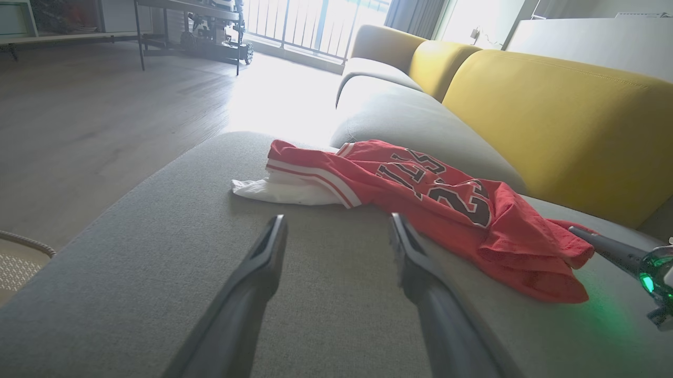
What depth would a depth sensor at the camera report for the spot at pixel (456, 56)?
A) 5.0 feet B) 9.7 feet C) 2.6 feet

A

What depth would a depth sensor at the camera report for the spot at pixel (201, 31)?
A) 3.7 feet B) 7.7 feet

B

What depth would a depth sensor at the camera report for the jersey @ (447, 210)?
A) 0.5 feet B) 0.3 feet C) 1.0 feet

C

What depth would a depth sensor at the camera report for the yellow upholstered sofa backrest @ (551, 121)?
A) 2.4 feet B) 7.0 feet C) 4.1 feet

A

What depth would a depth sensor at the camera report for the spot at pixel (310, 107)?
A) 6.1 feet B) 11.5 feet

A

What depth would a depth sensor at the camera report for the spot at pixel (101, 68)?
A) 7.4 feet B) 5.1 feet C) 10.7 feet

B

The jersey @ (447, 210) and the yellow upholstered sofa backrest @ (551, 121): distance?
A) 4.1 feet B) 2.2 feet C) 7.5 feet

B

